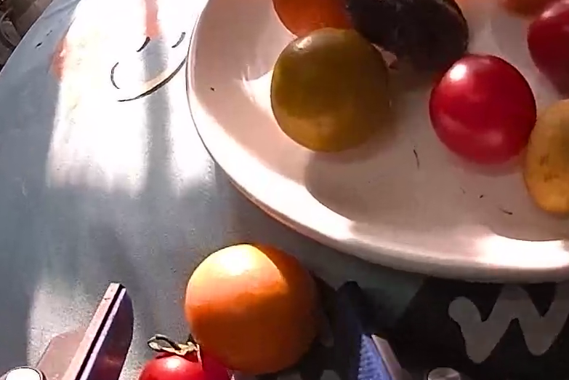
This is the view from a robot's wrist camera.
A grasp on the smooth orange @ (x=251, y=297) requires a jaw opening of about 3.6 centimetres.
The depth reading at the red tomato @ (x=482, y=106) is 10.3 centimetres.
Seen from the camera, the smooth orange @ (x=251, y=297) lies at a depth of 11.2 centimetres.
